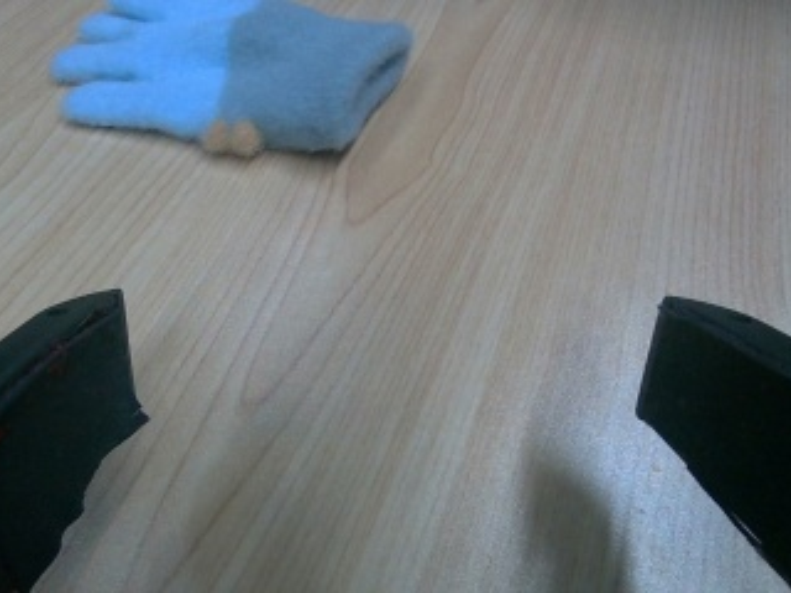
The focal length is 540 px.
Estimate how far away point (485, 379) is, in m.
0.121
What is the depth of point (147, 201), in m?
0.160
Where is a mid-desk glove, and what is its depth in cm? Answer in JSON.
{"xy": [245, 75], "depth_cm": 17.0}
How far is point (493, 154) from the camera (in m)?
0.163
